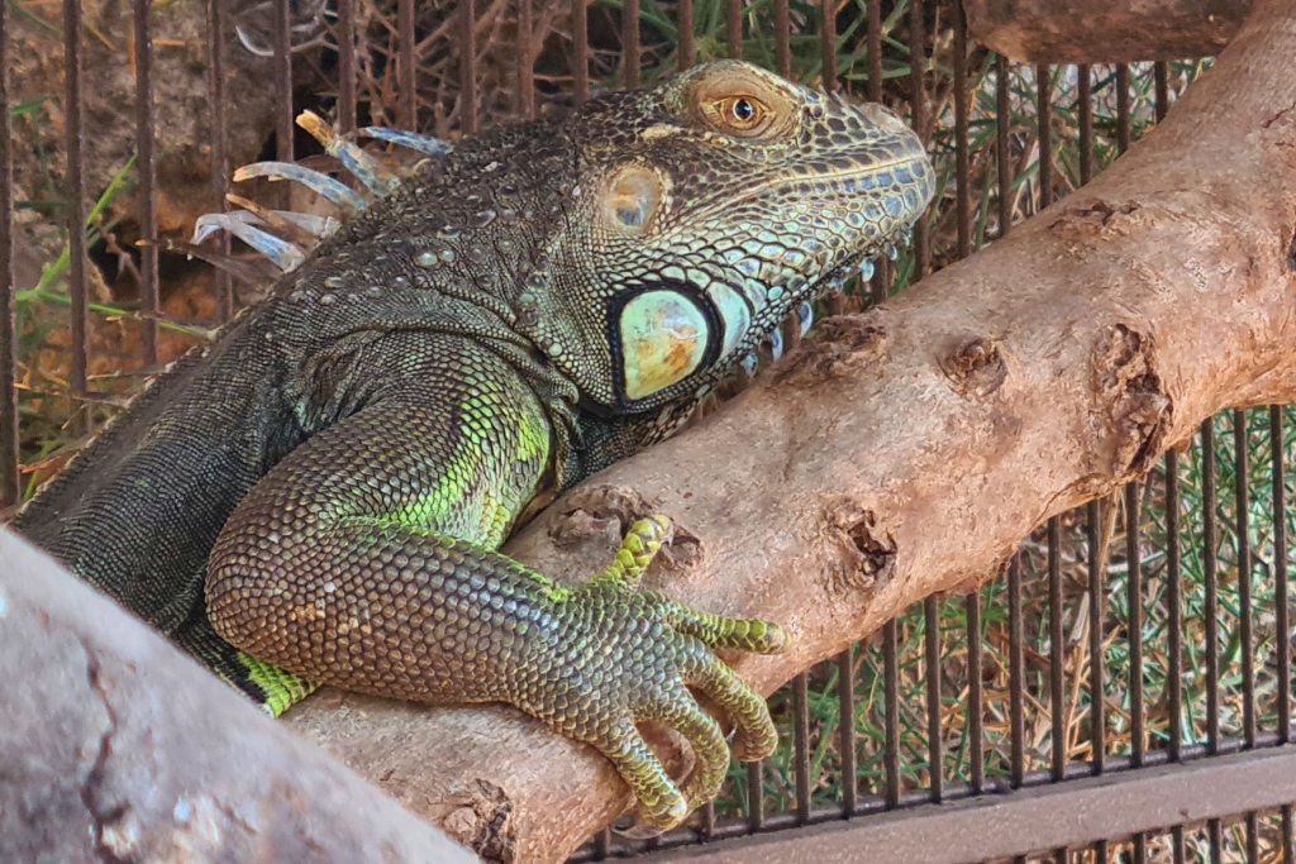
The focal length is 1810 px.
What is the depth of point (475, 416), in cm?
32.3
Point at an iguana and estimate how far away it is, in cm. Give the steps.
Location: (489, 411)
Edge pixels: (184, 644), (884, 113)
Apparent size = sqrt((884 - 184)^2 + (644 - 113)^2) = 879 px
Real size: about 16.5 cm
Depth = focal length * real size / apparent size = 1810 * 16.5 / 879 = 34.0 cm
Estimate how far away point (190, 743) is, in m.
0.188
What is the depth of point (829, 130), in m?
0.354
